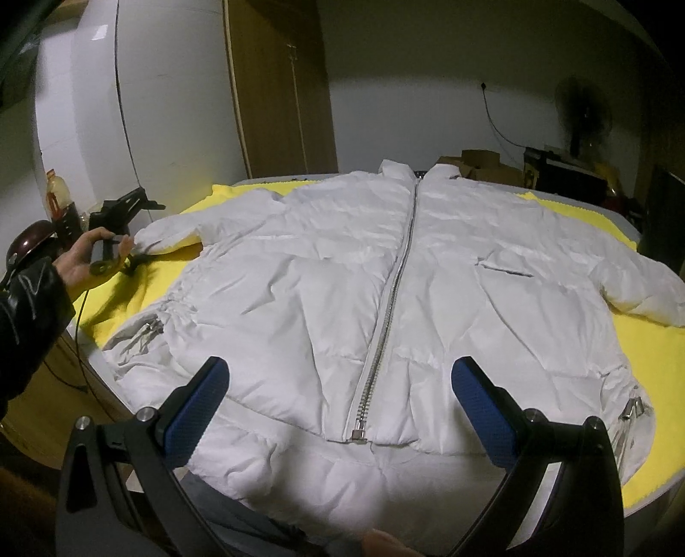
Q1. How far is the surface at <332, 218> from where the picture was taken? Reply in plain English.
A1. Approximately 43.1 centimeters.

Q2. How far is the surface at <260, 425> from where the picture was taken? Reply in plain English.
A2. Approximately 16.4 centimeters.

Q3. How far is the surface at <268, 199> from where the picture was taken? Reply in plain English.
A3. Approximately 52.6 centimeters.

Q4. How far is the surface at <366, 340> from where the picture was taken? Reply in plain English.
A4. Approximately 21.2 centimeters.

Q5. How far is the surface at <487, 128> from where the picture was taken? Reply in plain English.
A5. Approximately 139.4 centimeters.

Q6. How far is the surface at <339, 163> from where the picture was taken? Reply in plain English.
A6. Approximately 197.7 centimeters.

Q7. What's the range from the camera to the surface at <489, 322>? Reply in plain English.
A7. Roughly 19.8 centimeters.

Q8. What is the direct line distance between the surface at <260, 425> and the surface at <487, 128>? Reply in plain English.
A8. Best guess: 202.2 centimeters.

